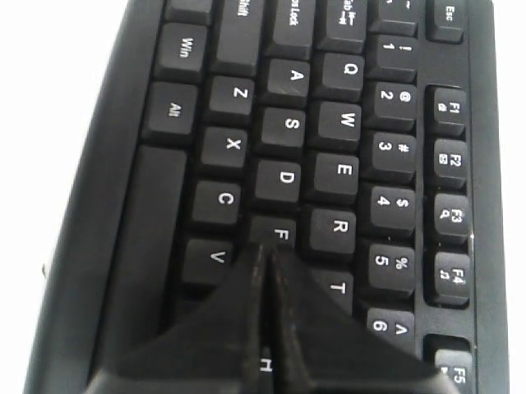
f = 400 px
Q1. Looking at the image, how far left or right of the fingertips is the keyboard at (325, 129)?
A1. 2 cm right, roughly.

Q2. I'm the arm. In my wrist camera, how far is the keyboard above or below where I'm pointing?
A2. A correction of 4 cm up.

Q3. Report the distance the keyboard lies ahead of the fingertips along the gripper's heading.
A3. The keyboard: 4 cm.

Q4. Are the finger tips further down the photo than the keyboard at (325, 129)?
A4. Yes.

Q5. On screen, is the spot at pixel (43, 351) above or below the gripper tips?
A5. In the shot, the spot at pixel (43, 351) is below the gripper tips.

